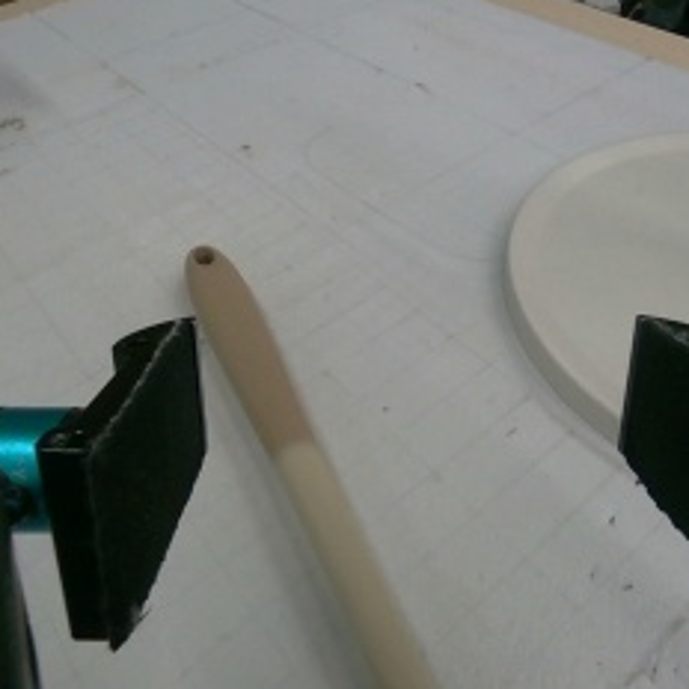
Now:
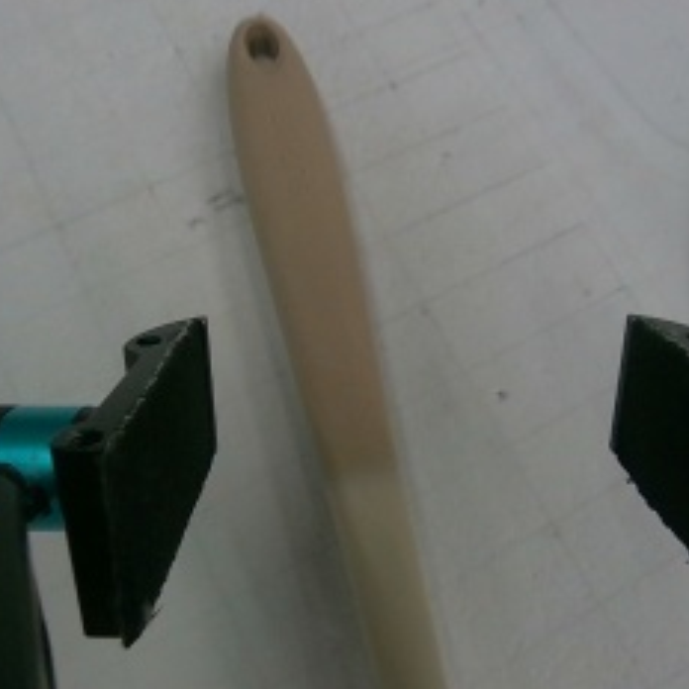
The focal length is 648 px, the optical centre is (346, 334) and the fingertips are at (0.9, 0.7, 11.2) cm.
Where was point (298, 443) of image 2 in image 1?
[256, 462]
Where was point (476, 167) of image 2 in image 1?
[346, 296]
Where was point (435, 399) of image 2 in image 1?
[342, 419]
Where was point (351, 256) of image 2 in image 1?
[274, 350]
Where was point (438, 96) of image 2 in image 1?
[316, 267]
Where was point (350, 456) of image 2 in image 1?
[285, 434]
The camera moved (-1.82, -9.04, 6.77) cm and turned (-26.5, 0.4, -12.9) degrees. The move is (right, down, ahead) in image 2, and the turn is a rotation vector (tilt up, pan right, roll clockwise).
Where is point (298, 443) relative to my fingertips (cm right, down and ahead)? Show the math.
Same point in image 1: (256, 462)
Lens distortion: small
Without the rotation = (256, 462) rotated by (26.5, -0.4, 12.9) degrees = (257, 134)
Disparity in y = 134 - 443 = -309 px
Pixels from centre = 134 - 334 = -200 px
Depth = (focal length · move down - pixels from centre · move ahead) / disparity = (648 · (-9.04) - (-200) · 6.77) / (-309) = (-5857.92 - (-1354)) / (-309) = -4503.92 / (-309) = 14.6 cm
Right of the camera = (x - centre x) · depth / focal length = (298 - 346) · 14.6 / 648 = -1.1 cm
Down from the camera = (y - centre y) · depth / focal length = (443 - 334) · 14.6 / 648 = 2.5 cm
Offset = (right, down, depth) - fingertips = (-1.1, 2.5, 14.6) - (0.9, 0.7, 11.2) = (-2.0, 1.8, 3.4) cm
Would the fingertips close on that exact spot? no
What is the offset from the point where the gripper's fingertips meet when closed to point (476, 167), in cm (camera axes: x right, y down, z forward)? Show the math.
Same point in image 1: (346, 296)
Lens distortion: small
Without the rotation = (346, 296) rotated by (26.5, -0.4, 12.9) degrees = (388, -34)
Disparity in y = -34 - 167 = -201 px
Pixels from centre = -34 - 334 = -368 px
Depth = (focal length · move down - pixels from centre · move ahead) / disparity = (648 · (-9.04) - (-368) · 6.77) / (-201) = (-5857.92 - (-2491.36)) / (-201) = -3366.56 / (-201) = 16.7 cm
Right of the camera = (x - centre x) · depth / focal length = (476 - 346) · 16.7 / 648 = 3.4 cm
Down from the camera = (y - centre y) · depth / focal length = (167 - 334) · 16.7 / 648 = -4.3 cm
Offset = (right, down, depth) - fingertips = (3.4, -4.3, 16.7) - (0.9, 0.7, 11.2) = (2.5, -5.0, 5.5) cm
Would the fingertips close on that exact spot? no
